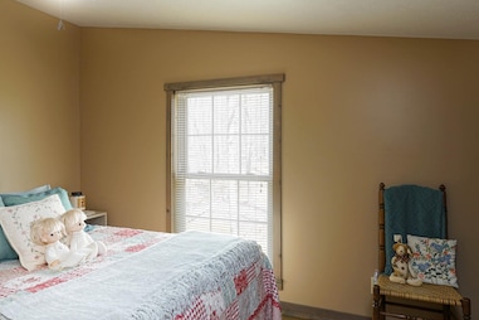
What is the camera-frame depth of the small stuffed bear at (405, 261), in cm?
262.5
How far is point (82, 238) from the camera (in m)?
2.21
